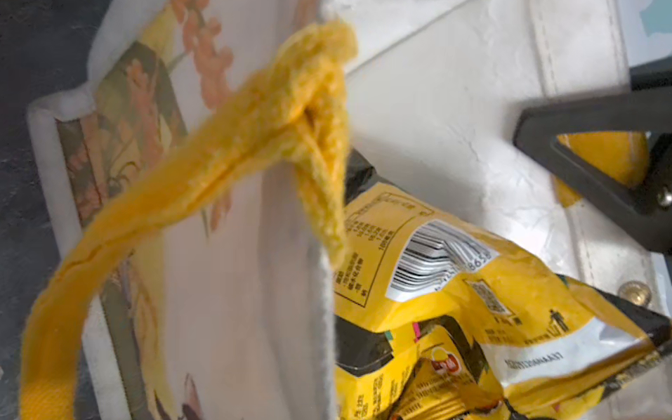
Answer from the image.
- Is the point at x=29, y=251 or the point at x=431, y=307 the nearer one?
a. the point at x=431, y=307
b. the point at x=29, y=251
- a. the point at x=431, y=307
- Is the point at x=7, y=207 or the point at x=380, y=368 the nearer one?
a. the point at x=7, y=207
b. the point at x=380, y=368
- b. the point at x=380, y=368
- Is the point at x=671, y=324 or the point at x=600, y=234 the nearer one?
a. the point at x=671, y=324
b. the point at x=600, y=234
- a. the point at x=671, y=324
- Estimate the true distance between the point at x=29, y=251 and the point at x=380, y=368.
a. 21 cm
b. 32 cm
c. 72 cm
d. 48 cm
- a. 21 cm
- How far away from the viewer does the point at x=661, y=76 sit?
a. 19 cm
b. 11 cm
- a. 19 cm
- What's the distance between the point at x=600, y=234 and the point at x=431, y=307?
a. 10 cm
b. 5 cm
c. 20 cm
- a. 10 cm
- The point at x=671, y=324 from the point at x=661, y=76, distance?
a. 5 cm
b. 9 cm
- b. 9 cm
